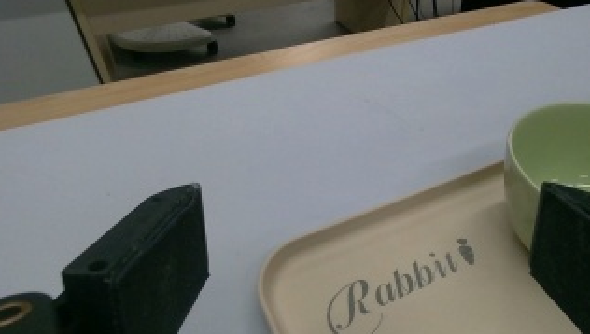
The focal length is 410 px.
Input: Let me know the depth of the point at (x=256, y=273).
1) 970 millimetres 2) 483 millimetres 3) 240 millimetres 4) 1951 millimetres
Output: 3) 240 millimetres
Input: How far from the camera would you say the point at (x=116, y=241) is?
1) 45 millimetres 2) 73 millimetres
Output: 2) 73 millimetres
Input: What distance is the point at (x=19, y=250) from the camera at?
1) 266 millimetres 2) 123 millimetres
Output: 1) 266 millimetres
